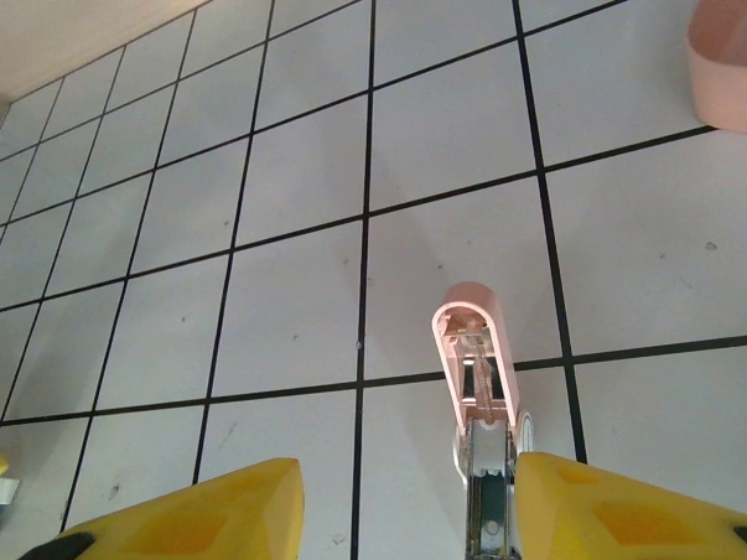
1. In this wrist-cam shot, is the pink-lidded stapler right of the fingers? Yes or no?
Yes
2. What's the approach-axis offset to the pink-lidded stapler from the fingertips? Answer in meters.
0.077 m
